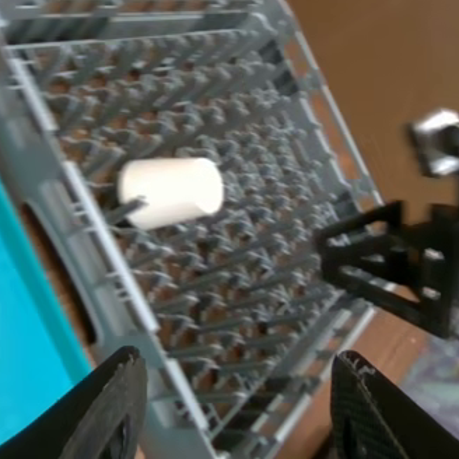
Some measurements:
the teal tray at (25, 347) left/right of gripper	left
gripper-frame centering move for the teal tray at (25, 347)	19.1 cm to the left; 21.7 cm down
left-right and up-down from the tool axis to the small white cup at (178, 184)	6.0 cm to the left; 10.2 cm down
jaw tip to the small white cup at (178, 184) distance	35.8 cm
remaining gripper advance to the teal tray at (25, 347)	23.6 cm
